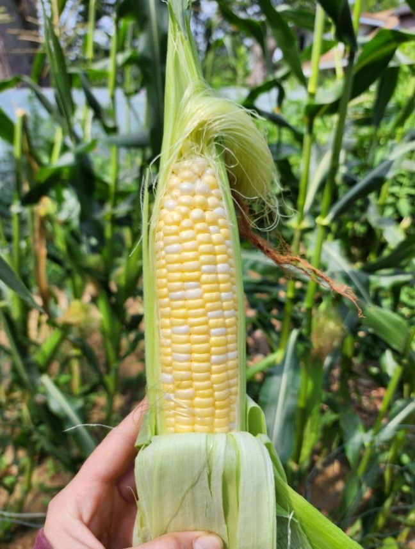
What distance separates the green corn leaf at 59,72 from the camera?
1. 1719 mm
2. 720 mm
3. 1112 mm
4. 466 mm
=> 3
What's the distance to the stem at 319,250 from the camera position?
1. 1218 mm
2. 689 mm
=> 1
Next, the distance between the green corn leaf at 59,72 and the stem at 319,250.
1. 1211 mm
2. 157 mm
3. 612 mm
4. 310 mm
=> 3
